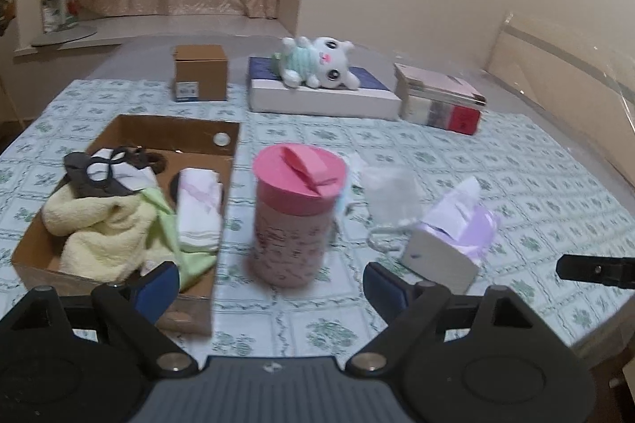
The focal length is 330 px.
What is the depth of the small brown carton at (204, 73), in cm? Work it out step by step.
Actual size ≈ 12.1 cm
Edge pixels: (174, 73), (228, 73)
Size in pixels = 228 - 174 = 54 px
Depth = focal length * actual size / size in pixels = 330 * 12.1 / 54 = 73.9 cm
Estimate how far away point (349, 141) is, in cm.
65.2
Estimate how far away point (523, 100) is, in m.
1.242
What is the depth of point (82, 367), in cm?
5.3
